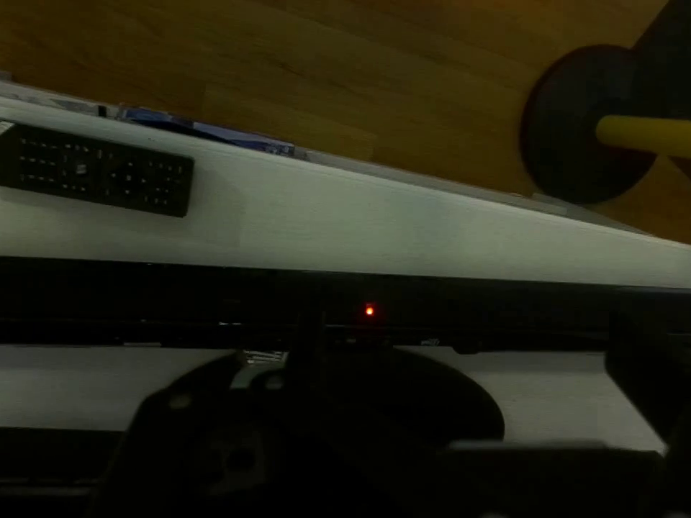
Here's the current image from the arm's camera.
Prompt: What is the distance between the camera and the small red light at (368, 310)?
Response: 18.9 inches.

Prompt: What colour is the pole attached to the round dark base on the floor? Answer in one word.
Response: Yellow

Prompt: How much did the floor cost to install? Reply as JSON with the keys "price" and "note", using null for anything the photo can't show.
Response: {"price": null, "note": "The photo can't show what the floor cost."}

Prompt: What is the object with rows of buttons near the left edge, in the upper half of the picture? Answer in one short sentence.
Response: It is a remote control.

